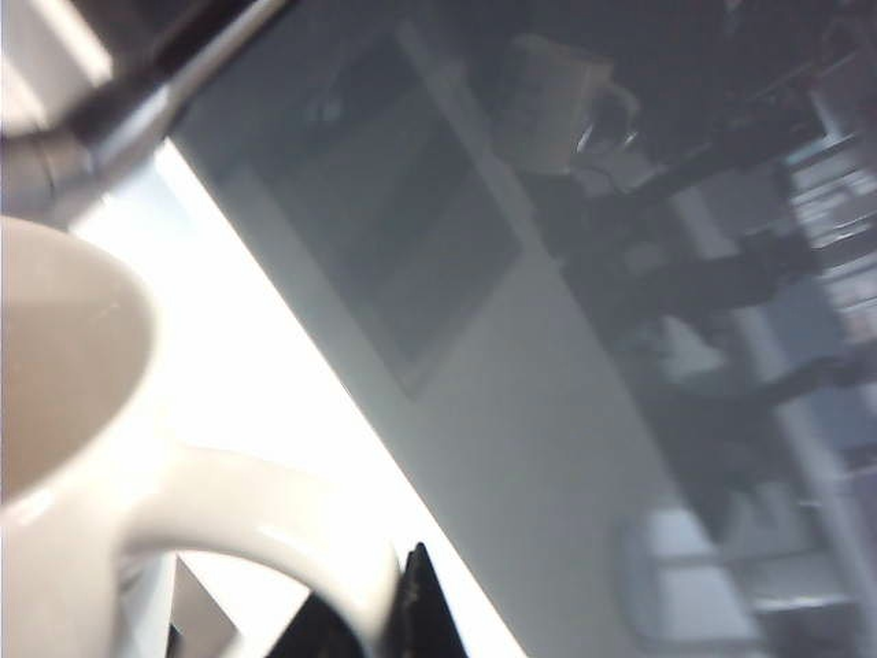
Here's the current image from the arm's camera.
Q: I'd like to know the width of the mug at [565, 115].
A: 0.06 m
B: 0.03 m
C: 0.12 m
D: 0.25 m
A: A
Q: Can you tell how far the mug at [565, 115] is from the camera?
A: 0.17 m
B: 0.77 m
C: 0.28 m
D: 0.46 m
A: C
